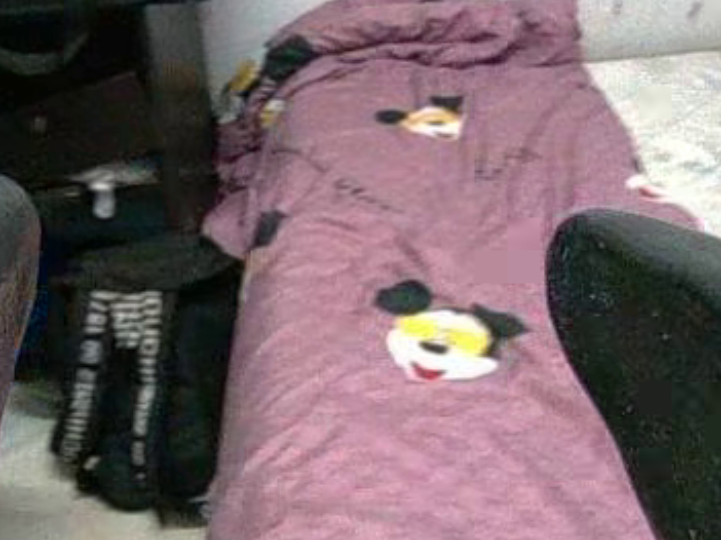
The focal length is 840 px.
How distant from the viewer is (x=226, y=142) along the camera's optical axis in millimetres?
1346

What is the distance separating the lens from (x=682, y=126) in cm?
113.4

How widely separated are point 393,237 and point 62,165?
0.468 metres

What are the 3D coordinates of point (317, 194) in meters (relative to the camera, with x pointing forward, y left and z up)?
(0.968, 0.052, 0.089)

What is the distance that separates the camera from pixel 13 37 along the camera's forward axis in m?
0.934

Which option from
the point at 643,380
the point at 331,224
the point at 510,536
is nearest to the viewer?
the point at 643,380

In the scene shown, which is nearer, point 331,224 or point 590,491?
point 590,491

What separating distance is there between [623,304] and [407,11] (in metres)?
1.249

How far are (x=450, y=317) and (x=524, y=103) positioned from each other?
0.480 metres

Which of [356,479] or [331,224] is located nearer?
[356,479]

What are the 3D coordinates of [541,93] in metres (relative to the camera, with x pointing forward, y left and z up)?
(1.169, -0.246, 0.245)

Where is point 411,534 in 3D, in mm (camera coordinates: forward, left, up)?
(567, -31, -170)

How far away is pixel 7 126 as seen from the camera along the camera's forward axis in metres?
1.001

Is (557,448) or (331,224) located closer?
(557,448)

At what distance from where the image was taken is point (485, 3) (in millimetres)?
1286

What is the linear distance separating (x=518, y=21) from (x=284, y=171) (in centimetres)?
46.6

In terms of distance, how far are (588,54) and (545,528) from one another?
1016mm

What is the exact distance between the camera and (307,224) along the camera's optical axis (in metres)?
0.917

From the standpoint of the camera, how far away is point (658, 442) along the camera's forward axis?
0.293ft

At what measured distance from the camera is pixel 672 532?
8.9 cm

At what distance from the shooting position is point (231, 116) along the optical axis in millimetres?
1335

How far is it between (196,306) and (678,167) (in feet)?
2.023

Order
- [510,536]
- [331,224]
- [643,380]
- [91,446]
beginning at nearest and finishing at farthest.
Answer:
[643,380]
[510,536]
[331,224]
[91,446]
